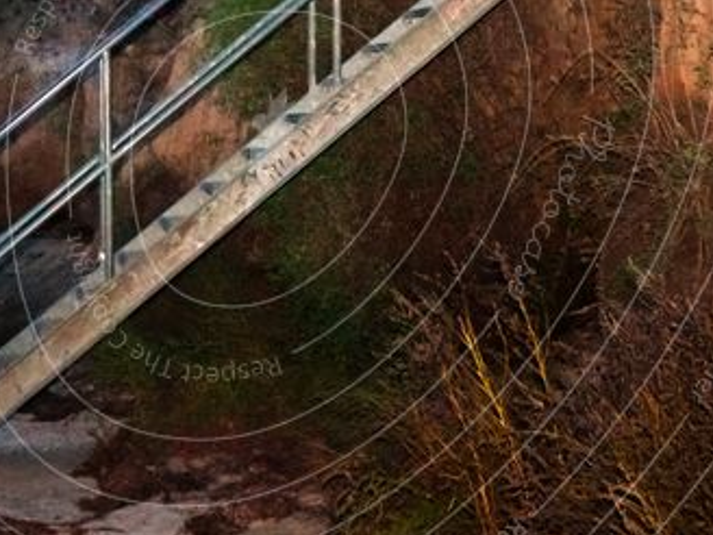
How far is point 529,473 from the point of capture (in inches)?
269

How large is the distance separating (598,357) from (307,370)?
3389 mm

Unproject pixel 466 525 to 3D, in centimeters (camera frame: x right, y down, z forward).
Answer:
(48, 113, 741)

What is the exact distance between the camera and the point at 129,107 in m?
16.0

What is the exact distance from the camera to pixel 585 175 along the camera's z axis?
8.75 meters

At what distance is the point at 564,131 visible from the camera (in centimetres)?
896

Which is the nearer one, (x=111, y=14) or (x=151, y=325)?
(x=151, y=325)

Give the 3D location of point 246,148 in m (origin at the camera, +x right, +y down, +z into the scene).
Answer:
(-0.56, -0.61, 8.51)

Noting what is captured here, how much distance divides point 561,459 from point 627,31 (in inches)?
103

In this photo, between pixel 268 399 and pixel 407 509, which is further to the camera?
pixel 268 399

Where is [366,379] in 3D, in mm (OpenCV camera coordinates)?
(51, 611, 9167)

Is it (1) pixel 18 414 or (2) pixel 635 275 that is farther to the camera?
(1) pixel 18 414

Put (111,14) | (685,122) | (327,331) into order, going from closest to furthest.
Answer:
1. (685,122)
2. (327,331)
3. (111,14)

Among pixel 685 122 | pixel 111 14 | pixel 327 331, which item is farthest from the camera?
pixel 111 14

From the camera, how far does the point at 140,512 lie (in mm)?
8602

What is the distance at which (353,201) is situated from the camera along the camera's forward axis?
9.68m

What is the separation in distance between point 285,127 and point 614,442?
294 cm

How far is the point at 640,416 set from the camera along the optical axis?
6.14 m

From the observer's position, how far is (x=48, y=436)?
393 inches

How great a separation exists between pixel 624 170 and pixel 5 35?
11.9 metres

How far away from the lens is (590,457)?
6.41 m

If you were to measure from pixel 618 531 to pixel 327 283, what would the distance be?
13.6ft

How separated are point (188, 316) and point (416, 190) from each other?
6.83 feet
